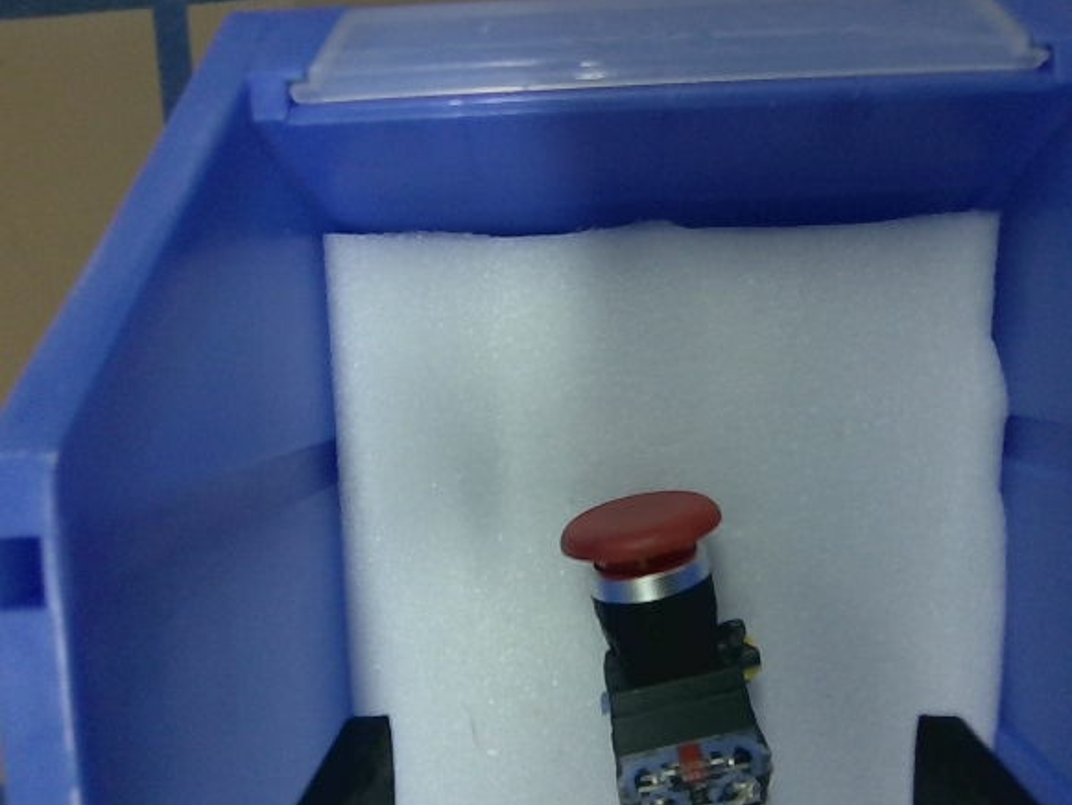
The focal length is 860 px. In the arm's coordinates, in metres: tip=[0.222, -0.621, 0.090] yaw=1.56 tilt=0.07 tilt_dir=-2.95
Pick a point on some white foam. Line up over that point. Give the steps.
White foam: pixel (801, 375)
Spot straight below the gripper: (652, 666)
Offset right in the picture ≈ 0.041 m
Offset up in the picture ≈ 0.066 m
Picture right, in the arm's axes = (cos(yaw), sin(yaw)) = (cos(1.56), sin(1.56)) = (0.011, 1.000)
Picture up, in the arm's axes = (-sin(yaw), cos(yaw)) = (-1.000, 0.011)
Move = offset right * picture right + offset up * picture up = 0.041 * (0.011, 1.000) + 0.066 * (-1.000, 0.011) = (-0.066, 0.042) m
Target = tip + move = (0.222, -0.621) + (-0.066, 0.042) = (0.156, -0.579) m
Length of the move = sqrt((-0.066)^2 + 0.042^2) = 0.078 m
Lined up before the move (within 0.02 m)? 0.078 >= 0.02, so no
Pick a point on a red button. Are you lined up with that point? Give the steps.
Red button: pixel (637, 534)
Spot straight below the gripper: (652, 666)
Offset right in the picture ≈ -0.002 m
Offset up in the picture ≈ 0.032 m
Picture right, in the arm's axes = (cos(yaw), sin(yaw)) = (cos(1.56), sin(1.56)) = (0.011, 1.000)
Picture up, in the arm's axes = (-sin(yaw), cos(yaw)) = (-1.000, 0.011)
Move = offset right * picture right + offset up * picture up = -0.002 * (0.011, 1.000) + 0.032 * (-1.000, 0.011) = (-0.032, -0.002) m
Target = tip + move = (0.222, -0.621) + (-0.032, -0.002) = (0.190, -0.623) m
Length of the move = sqrt((-0.032)^2 + (-0.002)^2) = 0.032 m
Lined up (within 0.02 m)? 0.032 >= 0.02, so no
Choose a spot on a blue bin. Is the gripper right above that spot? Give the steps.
Blue bin: pixel (174, 654)
Spot straight below the gripper: (652, 666)
Offset right in the picture ≈ -0.083 m
Offset up in the picture ≈ 0.021 m
Picture right, in the arm's axes = (cos(yaw), sin(yaw)) = (cos(1.56), sin(1.56)) = (0.011, 1.000)
Picture up, in the arm's axes = (-sin(yaw), cos(yaw)) = (-1.000, 0.011)
Move = offset right * picture right + offset up * picture up = -0.083 * (0.011, 1.000) + 0.021 * (-1.000, 0.011) = (-0.022, -0.083) m
Target = tip + move = (0.222, -0.621) + (-0.022, -0.083) = (0.200, -0.704) m
Length of the move = sqrt((-0.022)^2 + (-0.083)^2) = 0.086 m
Lined up (within 0.02 m)? 0.086 >= 0.02, so no
